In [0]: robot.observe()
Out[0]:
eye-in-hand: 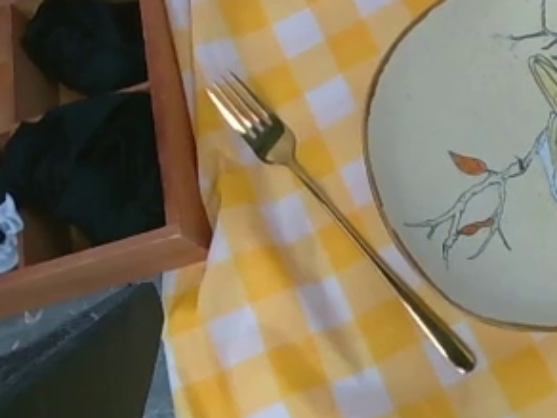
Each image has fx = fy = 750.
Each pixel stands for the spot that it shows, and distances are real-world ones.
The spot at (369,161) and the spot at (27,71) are 0.213 metres apart.
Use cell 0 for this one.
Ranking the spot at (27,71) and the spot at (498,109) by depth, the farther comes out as the spot at (27,71).
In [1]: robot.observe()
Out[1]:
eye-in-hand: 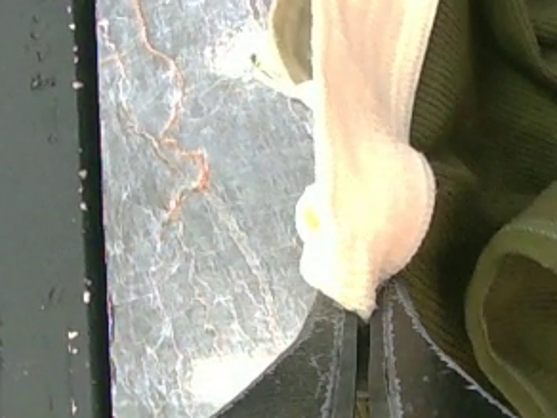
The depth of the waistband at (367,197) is 0.127 metres.
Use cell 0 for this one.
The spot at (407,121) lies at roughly 0.393 metres from the camera.
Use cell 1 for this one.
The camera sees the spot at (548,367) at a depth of 0.192 metres.
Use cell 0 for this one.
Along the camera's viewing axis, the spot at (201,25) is 0.446 metres out.
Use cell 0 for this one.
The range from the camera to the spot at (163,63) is 0.418 metres.
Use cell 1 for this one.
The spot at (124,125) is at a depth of 0.274 metres.
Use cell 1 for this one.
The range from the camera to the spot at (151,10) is 0.271 metres.
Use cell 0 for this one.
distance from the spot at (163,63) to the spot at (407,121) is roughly 0.137 metres
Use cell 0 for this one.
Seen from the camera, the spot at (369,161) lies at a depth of 0.383 metres.
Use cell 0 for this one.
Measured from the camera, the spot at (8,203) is 0.410 metres away.
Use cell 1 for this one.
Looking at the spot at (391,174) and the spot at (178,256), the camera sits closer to the spot at (391,174).
